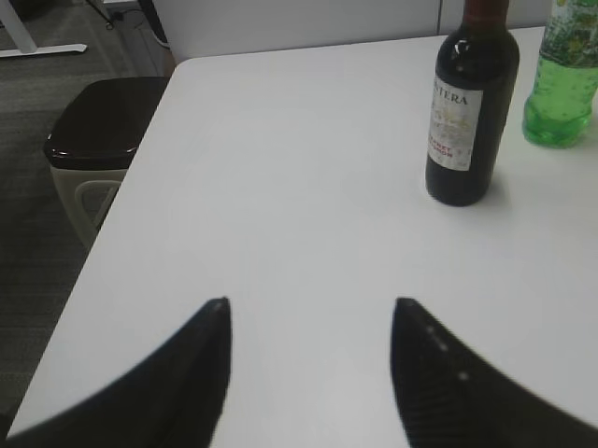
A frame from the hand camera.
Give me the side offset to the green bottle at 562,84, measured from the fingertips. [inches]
right: 9.7 in
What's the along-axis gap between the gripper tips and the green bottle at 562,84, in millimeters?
360 mm
